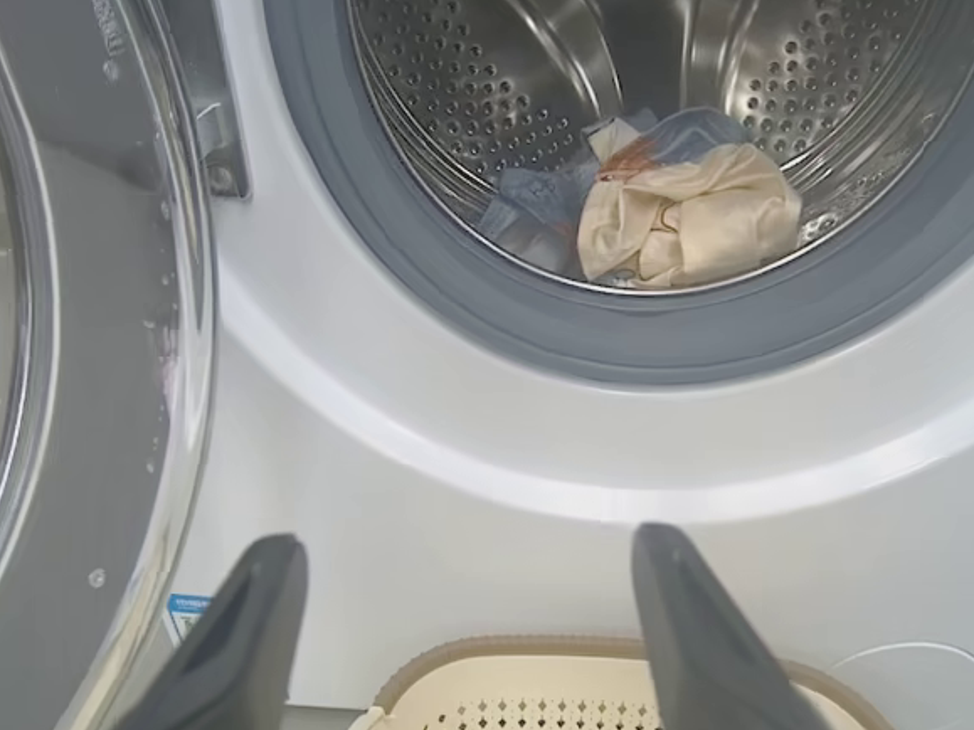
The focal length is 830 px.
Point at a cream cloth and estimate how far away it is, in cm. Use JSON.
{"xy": [690, 224], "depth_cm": 44.6}
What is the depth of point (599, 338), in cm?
39.9
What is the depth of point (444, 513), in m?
0.44
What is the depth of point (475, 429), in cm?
42.3
